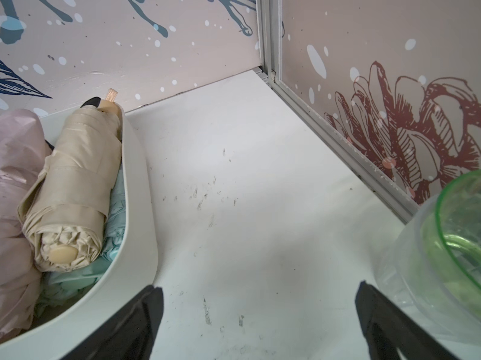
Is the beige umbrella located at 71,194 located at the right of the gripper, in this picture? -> nope
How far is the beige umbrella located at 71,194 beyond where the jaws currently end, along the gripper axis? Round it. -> approx. 7 centimeters
